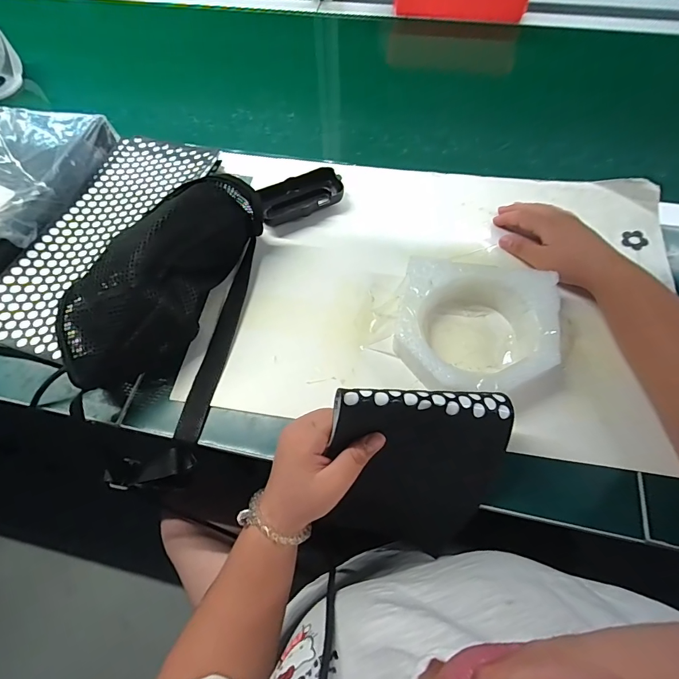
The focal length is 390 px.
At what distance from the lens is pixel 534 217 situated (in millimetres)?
421

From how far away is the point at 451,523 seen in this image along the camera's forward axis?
38.6 cm

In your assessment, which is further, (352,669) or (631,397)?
(631,397)

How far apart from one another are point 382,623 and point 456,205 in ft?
1.414

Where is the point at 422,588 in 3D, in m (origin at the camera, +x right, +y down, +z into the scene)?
(0.060, 0.181, 0.284)

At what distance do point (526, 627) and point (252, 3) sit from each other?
104.1cm

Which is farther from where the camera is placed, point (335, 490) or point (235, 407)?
point (235, 407)

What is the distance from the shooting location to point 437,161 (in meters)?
0.541

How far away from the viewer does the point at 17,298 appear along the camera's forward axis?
421mm

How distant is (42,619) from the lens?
93.7 centimetres

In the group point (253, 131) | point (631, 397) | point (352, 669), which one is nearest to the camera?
point (352, 669)

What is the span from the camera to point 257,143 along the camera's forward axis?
0.560 m

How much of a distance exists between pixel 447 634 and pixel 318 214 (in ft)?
1.394

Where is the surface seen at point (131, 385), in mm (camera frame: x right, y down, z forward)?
(-209, 46, 391)

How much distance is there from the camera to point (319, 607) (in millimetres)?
291

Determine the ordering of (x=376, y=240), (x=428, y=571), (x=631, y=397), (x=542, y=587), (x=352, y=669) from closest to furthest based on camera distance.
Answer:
(x=352, y=669)
(x=542, y=587)
(x=428, y=571)
(x=631, y=397)
(x=376, y=240)

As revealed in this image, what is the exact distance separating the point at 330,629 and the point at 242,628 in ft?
0.275

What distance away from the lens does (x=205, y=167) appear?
0.511m

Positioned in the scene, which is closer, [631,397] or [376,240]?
[631,397]

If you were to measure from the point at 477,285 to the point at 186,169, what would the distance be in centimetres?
40.0

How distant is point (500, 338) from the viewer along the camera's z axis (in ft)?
1.291

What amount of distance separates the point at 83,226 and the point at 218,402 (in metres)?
0.291

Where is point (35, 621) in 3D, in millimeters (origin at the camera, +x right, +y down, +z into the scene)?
(-727, 675, 935)
